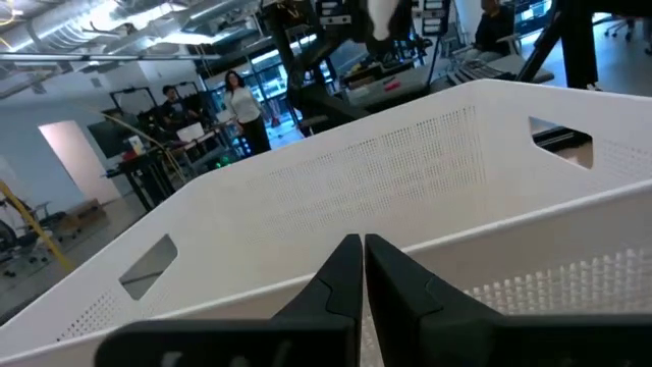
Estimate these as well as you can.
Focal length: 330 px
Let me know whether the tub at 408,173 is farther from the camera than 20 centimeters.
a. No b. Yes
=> b.
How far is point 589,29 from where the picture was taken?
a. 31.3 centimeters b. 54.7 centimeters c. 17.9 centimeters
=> b.
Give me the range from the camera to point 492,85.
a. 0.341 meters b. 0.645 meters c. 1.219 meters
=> a.
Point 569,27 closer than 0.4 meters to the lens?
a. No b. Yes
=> a.
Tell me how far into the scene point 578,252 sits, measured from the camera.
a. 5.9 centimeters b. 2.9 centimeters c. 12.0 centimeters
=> c.
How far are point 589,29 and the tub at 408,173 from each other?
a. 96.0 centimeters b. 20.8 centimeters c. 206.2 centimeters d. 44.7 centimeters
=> d.
